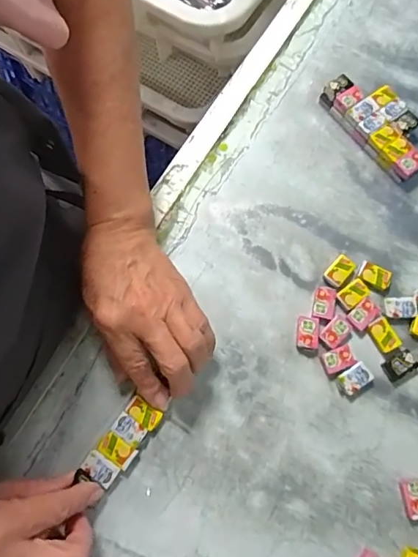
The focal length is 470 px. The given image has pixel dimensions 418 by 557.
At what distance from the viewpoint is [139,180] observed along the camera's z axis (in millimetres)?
358

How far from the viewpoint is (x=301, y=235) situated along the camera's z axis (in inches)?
16.75

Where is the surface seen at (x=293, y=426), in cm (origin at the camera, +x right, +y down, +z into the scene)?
(6.7, 11.7, 38.1)

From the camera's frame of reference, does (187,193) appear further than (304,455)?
Yes

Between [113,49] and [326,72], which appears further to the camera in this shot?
[326,72]

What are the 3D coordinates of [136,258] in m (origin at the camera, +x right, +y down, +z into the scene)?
(-0.054, -0.015, 0.354)

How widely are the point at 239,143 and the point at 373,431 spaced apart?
0.279m

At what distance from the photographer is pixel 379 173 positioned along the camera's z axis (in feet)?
1.457

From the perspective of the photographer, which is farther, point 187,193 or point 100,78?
point 187,193

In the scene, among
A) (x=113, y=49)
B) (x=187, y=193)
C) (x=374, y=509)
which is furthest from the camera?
(x=187, y=193)

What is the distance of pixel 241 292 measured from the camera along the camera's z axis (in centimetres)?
41.2

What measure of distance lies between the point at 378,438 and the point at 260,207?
21.6cm

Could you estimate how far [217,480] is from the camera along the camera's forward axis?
37.0cm

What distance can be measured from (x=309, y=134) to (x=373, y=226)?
11.0cm

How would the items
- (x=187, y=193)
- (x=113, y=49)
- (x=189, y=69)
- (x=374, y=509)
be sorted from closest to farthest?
(x=113, y=49) → (x=374, y=509) → (x=187, y=193) → (x=189, y=69)

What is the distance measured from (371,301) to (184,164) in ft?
0.685

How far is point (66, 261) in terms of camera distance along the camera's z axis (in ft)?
1.341

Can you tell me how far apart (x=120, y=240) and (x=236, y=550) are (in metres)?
0.243

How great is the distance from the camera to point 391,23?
49.8 cm

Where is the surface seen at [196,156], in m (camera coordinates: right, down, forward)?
(-0.012, -0.116, 0.445)

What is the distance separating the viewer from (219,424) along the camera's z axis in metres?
0.380

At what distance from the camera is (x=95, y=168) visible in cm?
34.8

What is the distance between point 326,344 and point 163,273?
0.482ft
